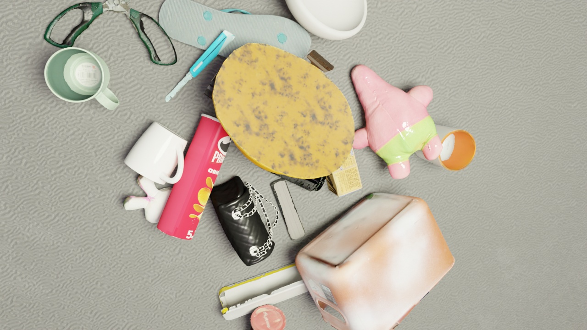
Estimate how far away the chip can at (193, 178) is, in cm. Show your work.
Opposite edges: (219, 121), (173, 237)
Real span across the line of sight ≈ 22.6 cm
Span in pixels = √((219 - 173)² + (237 - 121)²) = 125 px
Focal length ≈ 420 px
Distance = focal length · real span / span in pixels = 420 · 22.6 / 125 = 75.9 cm
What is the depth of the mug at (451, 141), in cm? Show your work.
Opposite edges: (418, 150), (463, 168)
Real span across the line of sight ≈ 9.9 cm
Span in pixels = √((463 - 418)² + (168 - 150)²) = 48 px
Distance = focal length · real span / span in pixels = 420 · 9.9 / 48 = 86.6 cm
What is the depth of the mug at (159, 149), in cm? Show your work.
Opposite edges: (134, 143), (182, 173)
Real span across the line of sight ≈ 10.0 cm
Span in pixels = √((182 - 134)² + (173 - 143)²) = 57 px
Distance = focal length · real span / span in pixels = 420 · 10.0 / 57 = 73.7 cm
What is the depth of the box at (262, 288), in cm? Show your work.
Opposite edges: (220, 311), (304, 283)
Real span across the line of sight ≈ 18.4 cm
Span in pixels = √((304 - 220)² + (311 - 283)²) = 89 px
Distance = focal length · real span / span in pixels = 420 · 18.4 / 89 = 86.8 cm
